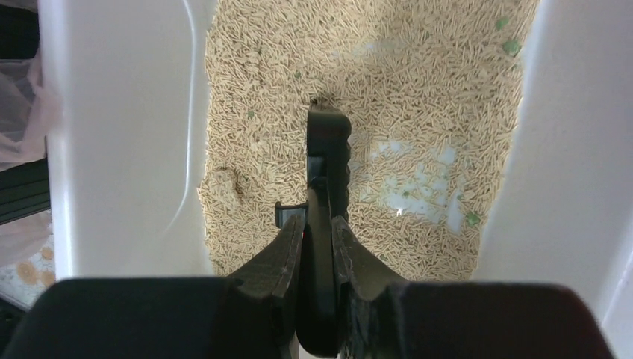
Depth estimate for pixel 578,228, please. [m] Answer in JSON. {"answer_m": 0.25}
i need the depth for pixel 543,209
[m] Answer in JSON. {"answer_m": 0.25}
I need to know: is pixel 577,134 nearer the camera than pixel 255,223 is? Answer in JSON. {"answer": true}
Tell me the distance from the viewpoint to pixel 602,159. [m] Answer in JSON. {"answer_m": 0.24}
